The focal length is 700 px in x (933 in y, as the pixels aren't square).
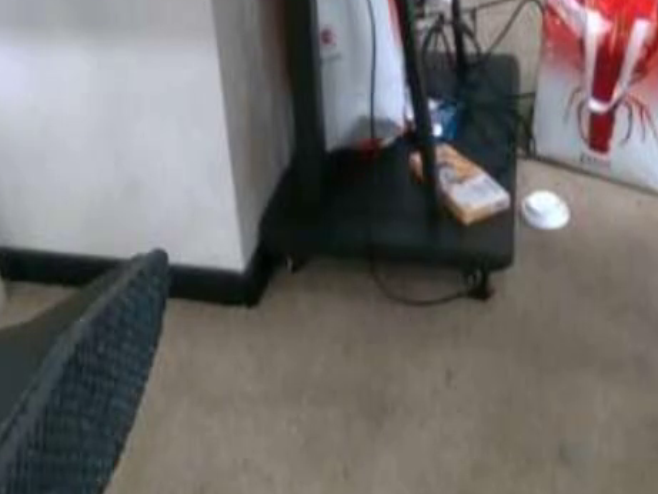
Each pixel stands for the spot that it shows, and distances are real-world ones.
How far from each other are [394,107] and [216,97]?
1.111 feet

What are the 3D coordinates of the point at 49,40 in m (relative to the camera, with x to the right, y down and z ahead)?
(-0.399, -0.222, 1.029)

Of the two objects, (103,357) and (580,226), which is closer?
(103,357)

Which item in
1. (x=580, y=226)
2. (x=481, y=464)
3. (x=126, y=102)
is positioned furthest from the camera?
(x=580, y=226)

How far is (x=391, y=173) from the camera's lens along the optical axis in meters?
1.24

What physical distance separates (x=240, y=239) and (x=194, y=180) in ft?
0.32

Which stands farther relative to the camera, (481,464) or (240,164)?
(240,164)

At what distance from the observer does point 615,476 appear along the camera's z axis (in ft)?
2.76

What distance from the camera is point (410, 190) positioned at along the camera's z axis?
1201 millimetres

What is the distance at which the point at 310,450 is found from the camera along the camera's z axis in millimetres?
916

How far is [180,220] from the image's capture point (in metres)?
1.10

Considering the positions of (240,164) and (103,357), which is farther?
(240,164)

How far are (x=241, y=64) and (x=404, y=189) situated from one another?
0.33 meters

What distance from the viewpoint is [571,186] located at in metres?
1.33

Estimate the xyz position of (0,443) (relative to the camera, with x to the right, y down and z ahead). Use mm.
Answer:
(-35, 16, 76)

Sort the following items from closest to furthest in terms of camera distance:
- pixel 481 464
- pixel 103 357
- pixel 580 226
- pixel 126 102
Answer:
pixel 103 357, pixel 481 464, pixel 126 102, pixel 580 226

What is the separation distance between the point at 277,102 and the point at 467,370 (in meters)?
0.48

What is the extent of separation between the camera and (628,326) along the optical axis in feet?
3.41

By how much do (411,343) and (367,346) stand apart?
0.221ft

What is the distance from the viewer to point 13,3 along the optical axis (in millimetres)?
1019

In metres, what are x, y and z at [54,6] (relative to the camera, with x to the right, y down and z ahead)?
(-0.382, -0.253, 1.004)

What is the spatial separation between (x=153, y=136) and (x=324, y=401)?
390 millimetres

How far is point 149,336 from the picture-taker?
11.0 cm
